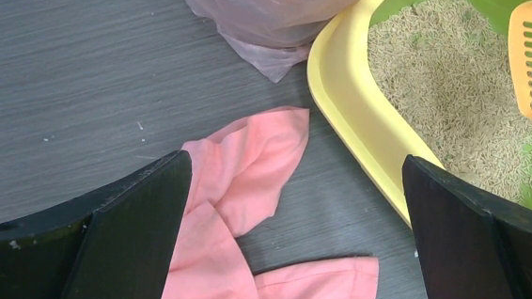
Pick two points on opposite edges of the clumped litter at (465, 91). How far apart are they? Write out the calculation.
Actual size ≈ 23.7 cm
Endpoints: (399, 12), (531, 168)
Size in pixels = √((531 − 399)² + (168 − 12)²) = 204 px
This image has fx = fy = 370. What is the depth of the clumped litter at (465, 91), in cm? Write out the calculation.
Distance from the camera = focal length × actual size ÷ size in pixels = 370 × 23.7 ÷ 204 = 43.0 cm
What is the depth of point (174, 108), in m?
0.433
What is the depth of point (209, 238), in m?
0.367
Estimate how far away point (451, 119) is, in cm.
41.8
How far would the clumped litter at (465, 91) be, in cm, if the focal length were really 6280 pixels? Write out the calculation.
Distance from the camera = focal length × actual size ÷ size in pixels = 6280 × 23.7 ÷ 204 = 729.6 cm
